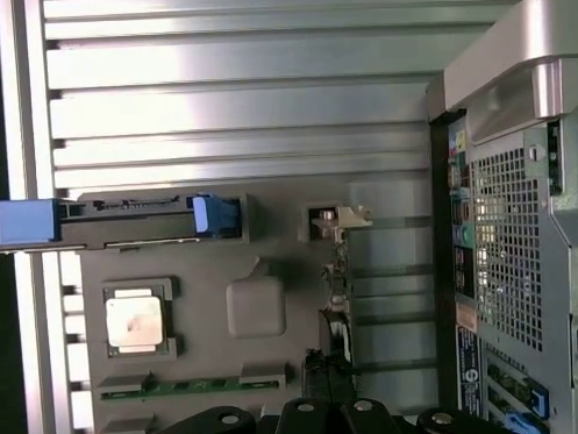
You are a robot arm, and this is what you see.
Relative to the camera, point (105, 101) is deeper than point (443, 87) by 0.053 metres.
In this photo, of the gpu at (335, 294) and point (129, 408), the one closer to the camera is the gpu at (335, 294).
The photo places point (141, 306) at a depth of 0.357 metres.
The distance from the camera to point (325, 282) is 0.373 metres.
Relative to the camera, point (216, 56) sits at a depth of 0.379 metres.
The estimated depth of point (459, 246) from the camera is 0.345 metres.
The vector from the gpu at (335, 294) to point (443, 87) has a length of 0.167 metres.
